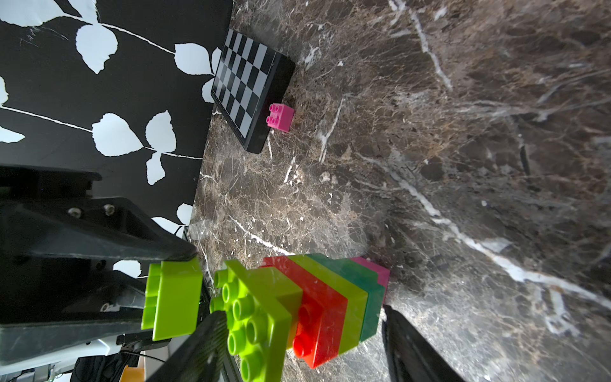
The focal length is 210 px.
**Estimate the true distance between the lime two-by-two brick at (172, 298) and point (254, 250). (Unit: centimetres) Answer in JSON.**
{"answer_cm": 24.7}

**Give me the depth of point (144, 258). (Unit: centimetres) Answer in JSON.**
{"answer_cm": 12.0}

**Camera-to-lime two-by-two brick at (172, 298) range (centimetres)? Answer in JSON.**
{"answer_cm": 11.0}

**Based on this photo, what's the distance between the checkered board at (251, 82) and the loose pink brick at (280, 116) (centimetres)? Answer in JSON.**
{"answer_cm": 10.7}

